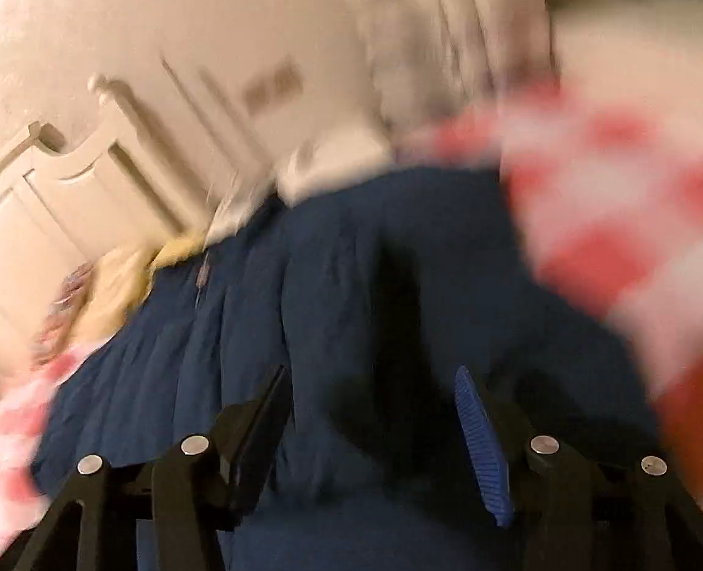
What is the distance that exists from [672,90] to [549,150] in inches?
4.99

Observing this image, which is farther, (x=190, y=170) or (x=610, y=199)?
(x=190, y=170)

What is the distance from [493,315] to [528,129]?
0.765 ft

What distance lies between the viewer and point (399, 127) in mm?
716

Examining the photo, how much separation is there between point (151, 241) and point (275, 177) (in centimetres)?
43.3

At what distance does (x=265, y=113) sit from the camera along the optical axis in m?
0.916

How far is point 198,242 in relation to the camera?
0.948 m

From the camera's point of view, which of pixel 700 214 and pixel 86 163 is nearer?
pixel 700 214

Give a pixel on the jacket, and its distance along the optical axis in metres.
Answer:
(352, 272), 0.204 metres

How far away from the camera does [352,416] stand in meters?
0.147

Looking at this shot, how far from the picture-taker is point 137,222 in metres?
0.973

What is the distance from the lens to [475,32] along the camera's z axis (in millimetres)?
310

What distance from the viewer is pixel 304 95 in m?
0.907

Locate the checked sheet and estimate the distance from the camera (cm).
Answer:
[689, 242], 15.2 cm

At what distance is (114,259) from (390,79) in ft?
2.897

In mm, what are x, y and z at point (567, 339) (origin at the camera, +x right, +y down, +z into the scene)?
(93, 24, 143)

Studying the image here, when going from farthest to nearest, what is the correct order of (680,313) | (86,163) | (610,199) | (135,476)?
(86,163) → (610,199) → (680,313) → (135,476)

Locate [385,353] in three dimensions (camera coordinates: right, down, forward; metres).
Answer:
(0.015, 0.031, 0.170)

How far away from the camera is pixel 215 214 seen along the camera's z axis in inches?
39.46
